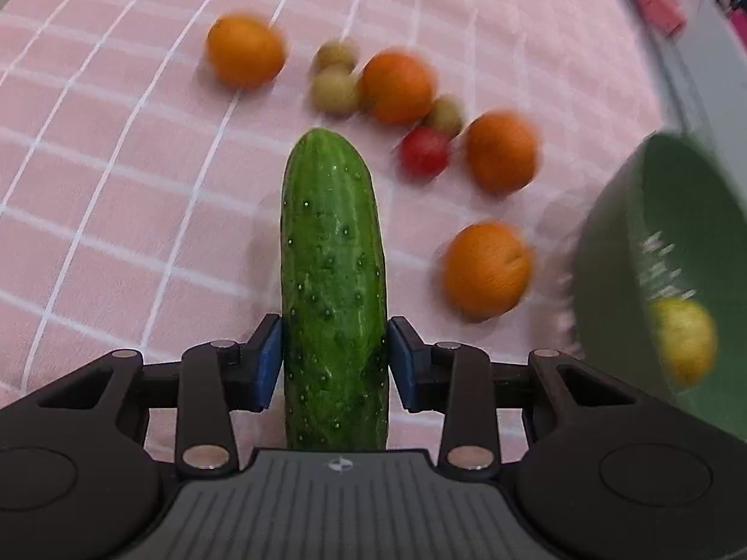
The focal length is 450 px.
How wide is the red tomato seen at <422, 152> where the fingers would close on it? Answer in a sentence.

The red tomato seen at <422, 152> is approximately 0.027m in width.

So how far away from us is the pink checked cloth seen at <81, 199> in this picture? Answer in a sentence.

The pink checked cloth seen at <81, 199> lies at roughly 0.188m from the camera.

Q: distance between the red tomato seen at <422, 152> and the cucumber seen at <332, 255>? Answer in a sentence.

The distance from the red tomato seen at <422, 152> to the cucumber seen at <332, 255> is 0.119m.

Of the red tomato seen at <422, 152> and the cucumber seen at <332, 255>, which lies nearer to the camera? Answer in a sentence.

Depth-wise, of the red tomato seen at <422, 152> and the cucumber seen at <332, 255>, the nearer is the cucumber.

